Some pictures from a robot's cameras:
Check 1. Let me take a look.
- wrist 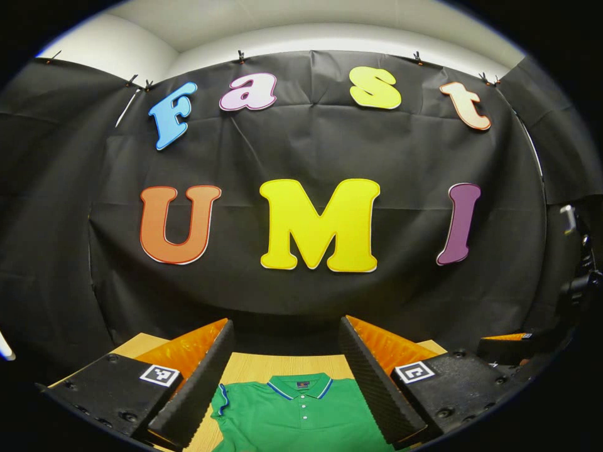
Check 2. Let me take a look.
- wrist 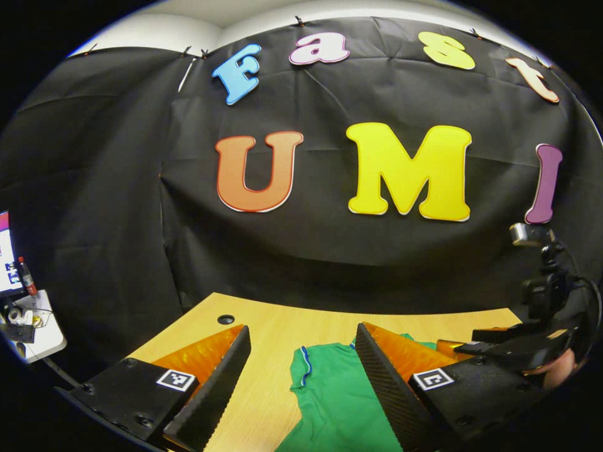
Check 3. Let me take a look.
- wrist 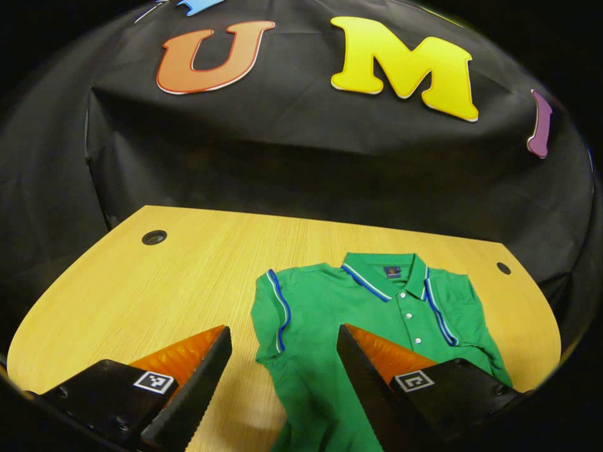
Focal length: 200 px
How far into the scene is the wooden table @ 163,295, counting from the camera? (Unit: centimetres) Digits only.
22.5

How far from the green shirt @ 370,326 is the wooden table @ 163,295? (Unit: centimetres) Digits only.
28.8

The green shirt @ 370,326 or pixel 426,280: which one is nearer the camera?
green shirt @ 370,326

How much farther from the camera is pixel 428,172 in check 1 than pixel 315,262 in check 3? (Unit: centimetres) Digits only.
21.1

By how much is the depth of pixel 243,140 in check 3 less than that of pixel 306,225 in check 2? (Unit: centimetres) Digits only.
19.5

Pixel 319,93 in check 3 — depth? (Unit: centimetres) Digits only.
32.0

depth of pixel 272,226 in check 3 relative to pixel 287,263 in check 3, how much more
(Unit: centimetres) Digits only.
8.5

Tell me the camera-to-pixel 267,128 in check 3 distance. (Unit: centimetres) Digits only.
36.9

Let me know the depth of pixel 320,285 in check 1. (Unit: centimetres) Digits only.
54.5

